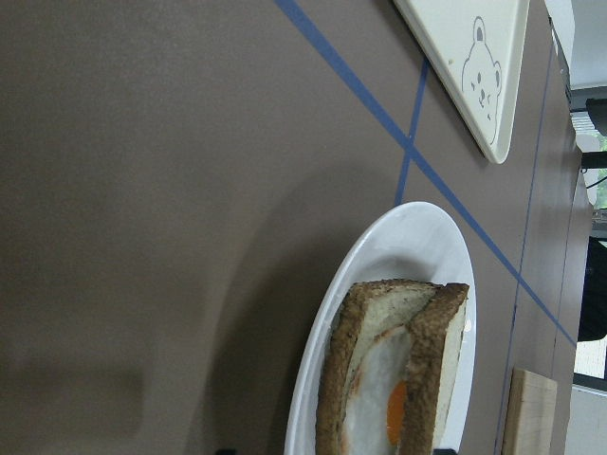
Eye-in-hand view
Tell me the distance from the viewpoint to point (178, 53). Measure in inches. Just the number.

6.2

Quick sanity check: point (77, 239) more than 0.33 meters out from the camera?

no

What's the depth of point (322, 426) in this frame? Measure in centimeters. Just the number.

21.3

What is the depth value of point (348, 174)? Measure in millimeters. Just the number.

252

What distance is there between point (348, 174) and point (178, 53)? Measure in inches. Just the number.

4.8

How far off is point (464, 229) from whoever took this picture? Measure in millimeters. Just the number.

419

